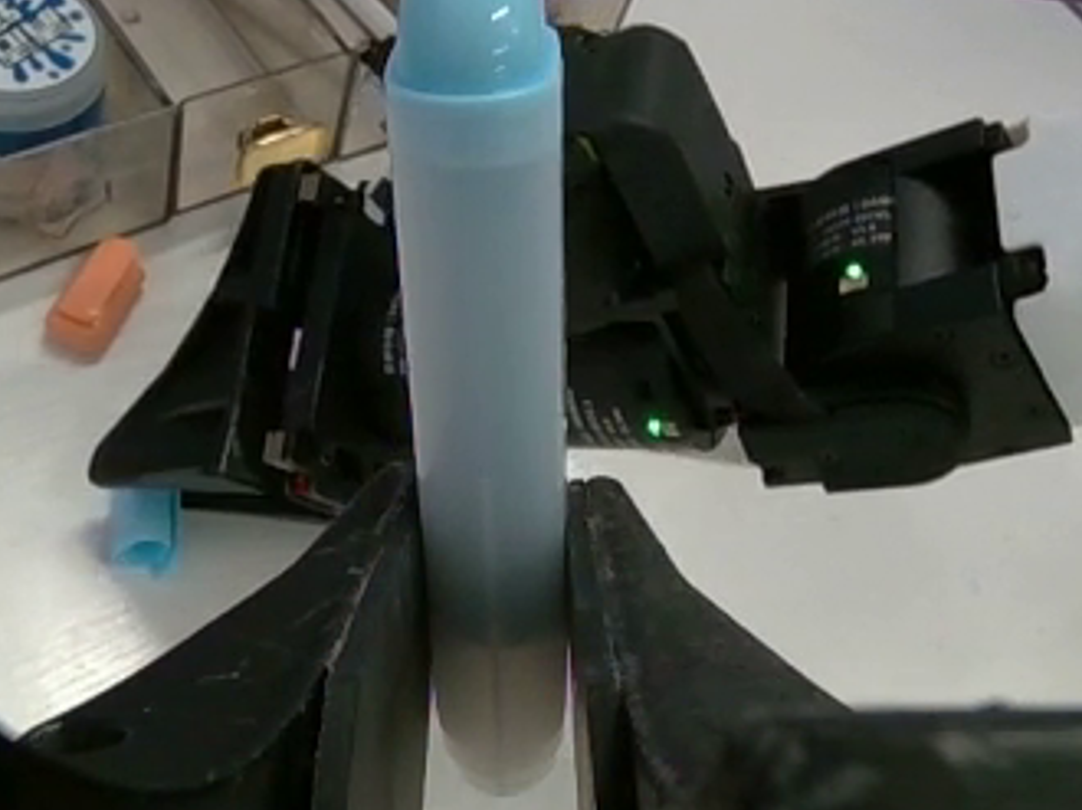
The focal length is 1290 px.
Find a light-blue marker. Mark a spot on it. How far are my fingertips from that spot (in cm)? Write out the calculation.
Where the fingertips would meet: at (503, 496), depth ≈ 14.9 cm
Light-blue marker: at (473, 77), depth ≈ 9.4 cm
Ahead = object depth - fingertip depth = 9.4 - 14.9 = -5.5 cm
Right of the fingertips ≈ 0.0 cm
Down from the fingertips ≈ -3.7 cm
Distance = √(ahead² + right² + down²) = √((-5.5)² + 0.0² + (-3.7)²) = 6.6 cm
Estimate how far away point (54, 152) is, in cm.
44.2
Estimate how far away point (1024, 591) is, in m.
0.534
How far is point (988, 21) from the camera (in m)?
0.769
